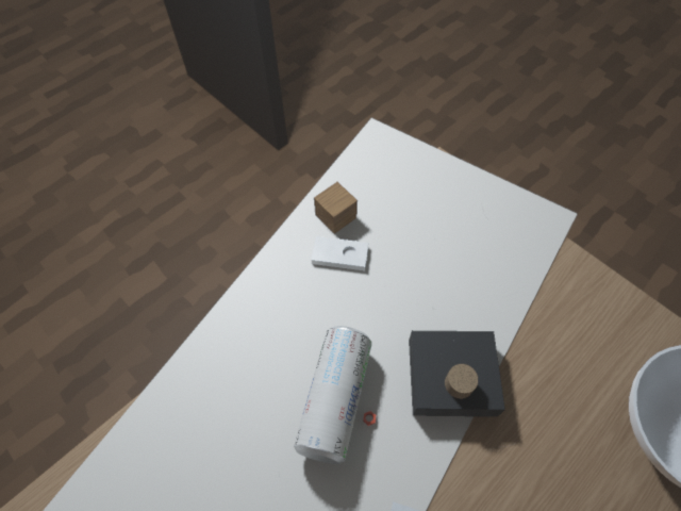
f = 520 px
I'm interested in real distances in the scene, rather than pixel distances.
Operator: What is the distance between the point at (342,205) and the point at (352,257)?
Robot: 2.6in.
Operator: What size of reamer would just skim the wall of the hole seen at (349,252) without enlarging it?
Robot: 0.7in.
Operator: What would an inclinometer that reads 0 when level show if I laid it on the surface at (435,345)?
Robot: 0°.
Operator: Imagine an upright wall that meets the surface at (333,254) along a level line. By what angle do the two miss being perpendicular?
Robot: 0°.
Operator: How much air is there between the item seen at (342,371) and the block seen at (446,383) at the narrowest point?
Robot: 1.7in.
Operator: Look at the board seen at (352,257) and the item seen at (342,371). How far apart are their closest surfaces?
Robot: 3.8in.
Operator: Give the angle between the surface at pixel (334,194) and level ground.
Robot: 0°.
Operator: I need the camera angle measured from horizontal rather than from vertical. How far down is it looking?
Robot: 60°.
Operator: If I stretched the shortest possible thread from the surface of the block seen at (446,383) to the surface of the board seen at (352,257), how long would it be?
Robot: 4.1in.
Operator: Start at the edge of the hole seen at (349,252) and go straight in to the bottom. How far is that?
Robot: 0.2in.
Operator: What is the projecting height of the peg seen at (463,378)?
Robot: 0.8in.
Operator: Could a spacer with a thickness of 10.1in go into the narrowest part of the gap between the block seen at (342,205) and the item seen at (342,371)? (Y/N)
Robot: N.
